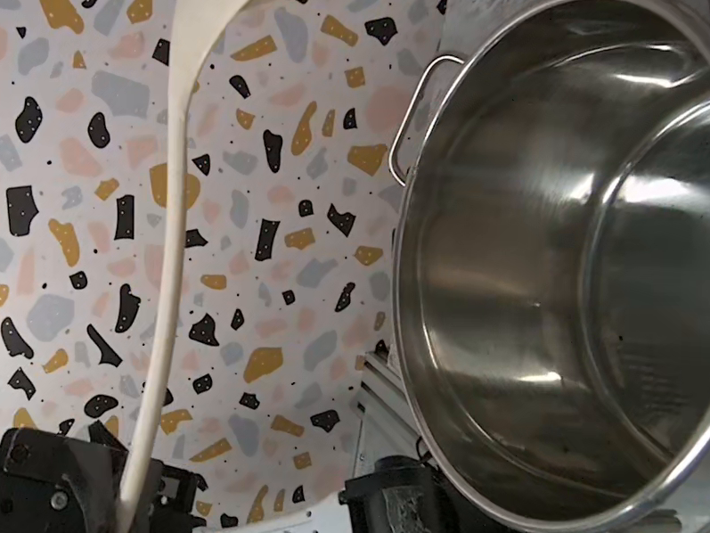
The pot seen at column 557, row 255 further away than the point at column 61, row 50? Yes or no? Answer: No.
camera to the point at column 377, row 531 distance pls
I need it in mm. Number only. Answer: 505
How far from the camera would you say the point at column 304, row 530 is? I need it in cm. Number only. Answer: 53.0
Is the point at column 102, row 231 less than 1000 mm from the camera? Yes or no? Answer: Yes.
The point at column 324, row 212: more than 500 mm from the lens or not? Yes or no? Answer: Yes.
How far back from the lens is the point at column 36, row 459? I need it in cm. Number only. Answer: 25.0
